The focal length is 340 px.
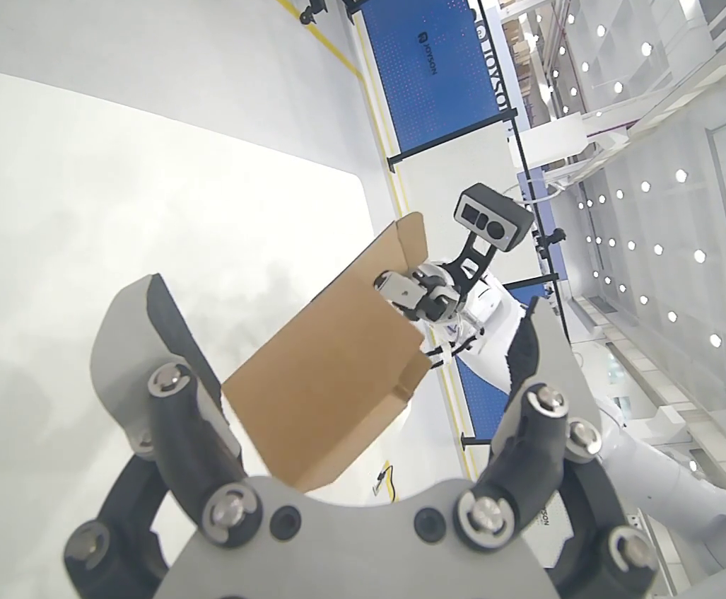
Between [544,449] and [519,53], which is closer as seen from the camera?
[544,449]

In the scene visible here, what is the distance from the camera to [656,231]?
5.094 m

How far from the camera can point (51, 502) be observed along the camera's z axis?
7.81 inches

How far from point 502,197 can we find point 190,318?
1.044 feet

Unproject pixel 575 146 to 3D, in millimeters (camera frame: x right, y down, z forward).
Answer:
(2829, -2023, 4324)

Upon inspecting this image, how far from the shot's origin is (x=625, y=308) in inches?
239.99

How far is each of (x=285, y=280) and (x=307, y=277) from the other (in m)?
0.060

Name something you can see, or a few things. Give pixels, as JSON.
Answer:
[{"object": "carton", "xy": [330, 358]}]

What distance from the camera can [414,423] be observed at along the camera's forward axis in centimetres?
249.2

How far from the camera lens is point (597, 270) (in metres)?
6.136

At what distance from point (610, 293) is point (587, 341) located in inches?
60.40

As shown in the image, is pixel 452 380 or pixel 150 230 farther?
pixel 452 380

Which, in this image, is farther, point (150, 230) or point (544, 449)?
point (150, 230)

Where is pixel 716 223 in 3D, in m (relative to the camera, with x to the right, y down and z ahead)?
(4.417, -0.942, 3.937)

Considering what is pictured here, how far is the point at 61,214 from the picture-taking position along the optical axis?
0.236m

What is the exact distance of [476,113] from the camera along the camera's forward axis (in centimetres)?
279.3

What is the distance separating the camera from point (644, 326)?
5.794m

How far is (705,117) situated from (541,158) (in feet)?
6.196
